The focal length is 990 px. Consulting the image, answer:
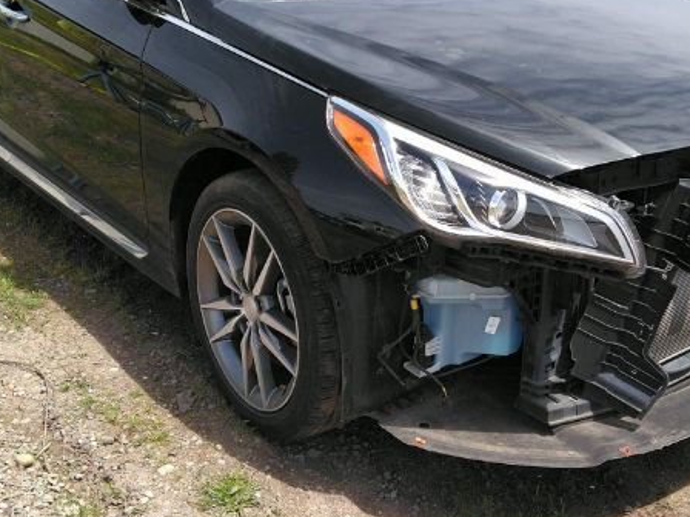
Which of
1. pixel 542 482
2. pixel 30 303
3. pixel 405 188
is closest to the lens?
pixel 405 188

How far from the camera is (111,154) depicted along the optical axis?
3.33 metres

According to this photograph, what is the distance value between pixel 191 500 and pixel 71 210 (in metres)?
1.37

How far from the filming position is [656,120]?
7.85ft

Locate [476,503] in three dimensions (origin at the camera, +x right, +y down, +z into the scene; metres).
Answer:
(0.35, 0.65, 2.70)

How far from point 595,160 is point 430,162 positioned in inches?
14.9

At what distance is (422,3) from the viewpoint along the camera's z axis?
3002 mm

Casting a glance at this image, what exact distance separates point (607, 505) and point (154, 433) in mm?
1307

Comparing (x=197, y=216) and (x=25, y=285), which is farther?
(x=25, y=285)

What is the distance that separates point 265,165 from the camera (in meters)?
2.61

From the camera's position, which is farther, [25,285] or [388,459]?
[25,285]

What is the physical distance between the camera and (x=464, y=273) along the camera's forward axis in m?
2.33

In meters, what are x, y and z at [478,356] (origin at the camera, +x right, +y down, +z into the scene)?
(0.34, 0.25, 2.56)

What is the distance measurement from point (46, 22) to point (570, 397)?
2317mm

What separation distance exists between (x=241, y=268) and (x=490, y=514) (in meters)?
0.95

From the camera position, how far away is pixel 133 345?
11.4ft

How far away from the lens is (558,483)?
277cm

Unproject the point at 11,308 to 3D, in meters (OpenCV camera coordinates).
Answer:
(-1.22, 0.18, 3.73)

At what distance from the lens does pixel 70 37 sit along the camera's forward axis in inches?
136

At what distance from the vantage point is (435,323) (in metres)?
2.48

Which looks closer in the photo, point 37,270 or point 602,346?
point 602,346

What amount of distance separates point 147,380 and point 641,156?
177 centimetres

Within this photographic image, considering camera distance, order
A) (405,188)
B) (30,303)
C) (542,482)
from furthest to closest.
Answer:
(30,303) → (542,482) → (405,188)
